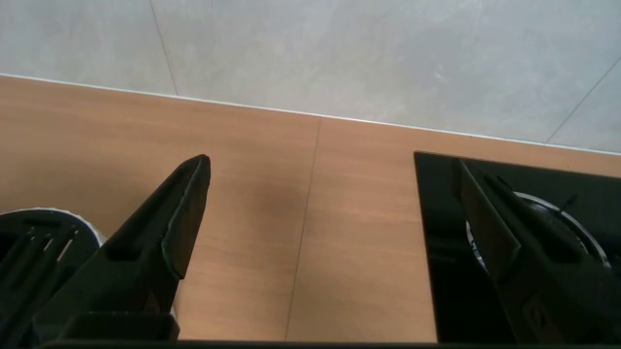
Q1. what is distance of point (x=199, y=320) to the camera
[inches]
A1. About 16.4 inches from the camera.

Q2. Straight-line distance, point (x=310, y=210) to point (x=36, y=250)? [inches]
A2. About 14.2 inches, straight-line.

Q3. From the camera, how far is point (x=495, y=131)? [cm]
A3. 67.5 centimetres or so.

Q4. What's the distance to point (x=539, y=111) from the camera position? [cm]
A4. Its depth is about 62.6 centimetres.

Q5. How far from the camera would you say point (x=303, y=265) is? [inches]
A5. Around 18.7 inches.

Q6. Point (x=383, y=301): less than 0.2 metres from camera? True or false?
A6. False.

